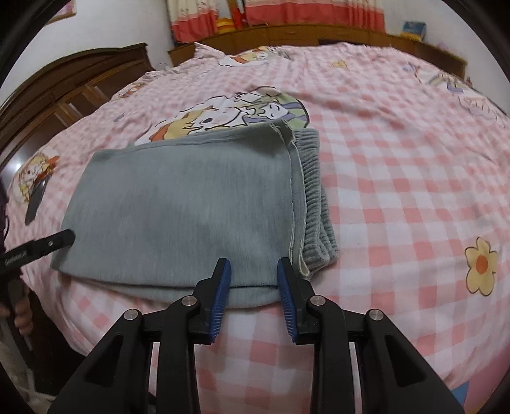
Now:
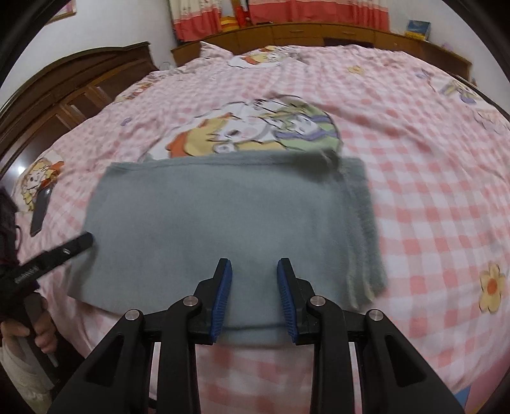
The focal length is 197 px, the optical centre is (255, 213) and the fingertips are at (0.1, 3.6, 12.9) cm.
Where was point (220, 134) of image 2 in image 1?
[196, 122]
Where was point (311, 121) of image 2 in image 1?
[283, 108]
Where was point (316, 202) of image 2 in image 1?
[267, 174]
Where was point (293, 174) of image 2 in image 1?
[248, 149]
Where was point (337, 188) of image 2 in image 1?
[289, 159]
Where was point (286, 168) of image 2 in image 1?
[241, 144]
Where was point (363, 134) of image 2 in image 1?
[334, 117]
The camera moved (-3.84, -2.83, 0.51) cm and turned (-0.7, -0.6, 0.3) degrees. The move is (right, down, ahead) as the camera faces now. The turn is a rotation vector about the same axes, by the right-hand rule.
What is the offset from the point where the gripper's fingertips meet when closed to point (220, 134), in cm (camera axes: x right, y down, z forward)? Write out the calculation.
Same point in image 1: (196, 122)
Lens distortion: too large to triangulate
Depth ≈ 26.1 cm
Right of the camera ≈ -5.0 cm
Down from the camera ≈ -11.4 cm
Offset = (right, down, depth) − fingertips = (-5.0, -11.4, 26.1) − (0.1, 3.6, 12.9) = (-5.1, -15.0, 13.2) cm
Between the fingers? no
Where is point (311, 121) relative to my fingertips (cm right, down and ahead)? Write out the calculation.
Same point in image 1: (283, 108)
Lens distortion: too large to triangulate
Depth ≈ 25.5 cm
Right of the camera ≈ 8.1 cm
Down from the camera ≈ -13.4 cm
Offset = (right, down, depth) − fingertips = (8.1, -13.4, 25.5) − (0.1, 3.6, 12.9) = (8.0, -17.0, 12.6) cm
Between the fingers? no
